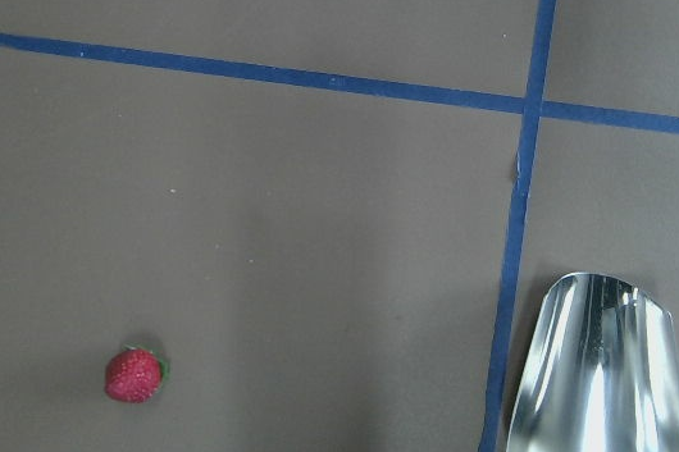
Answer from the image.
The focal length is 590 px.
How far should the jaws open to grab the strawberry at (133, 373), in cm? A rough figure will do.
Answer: Roughly 3 centimeters
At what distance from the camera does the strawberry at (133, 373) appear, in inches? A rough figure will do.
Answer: Roughly 14 inches
